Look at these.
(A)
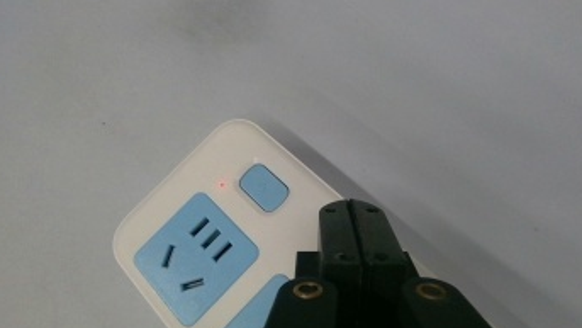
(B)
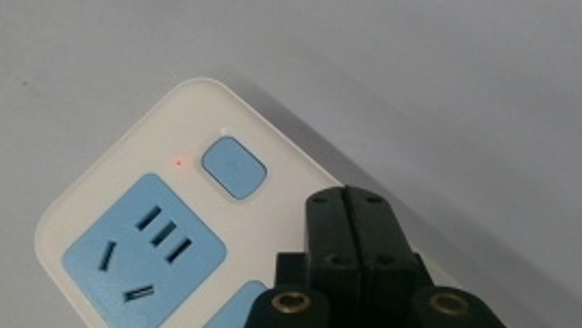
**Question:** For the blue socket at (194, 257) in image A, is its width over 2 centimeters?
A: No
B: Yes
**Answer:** B

